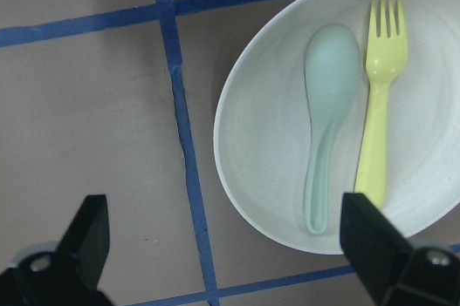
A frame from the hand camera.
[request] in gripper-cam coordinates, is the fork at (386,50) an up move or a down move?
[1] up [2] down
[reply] [1] up
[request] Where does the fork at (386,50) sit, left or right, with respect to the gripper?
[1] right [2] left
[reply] [1] right
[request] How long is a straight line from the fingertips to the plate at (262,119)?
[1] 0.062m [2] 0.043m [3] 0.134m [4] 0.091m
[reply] [3] 0.134m
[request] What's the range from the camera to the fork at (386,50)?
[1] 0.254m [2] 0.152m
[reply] [1] 0.254m
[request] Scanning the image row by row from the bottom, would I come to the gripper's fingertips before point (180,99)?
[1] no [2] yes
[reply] [2] yes
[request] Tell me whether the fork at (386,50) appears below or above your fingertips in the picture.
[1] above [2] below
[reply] [1] above
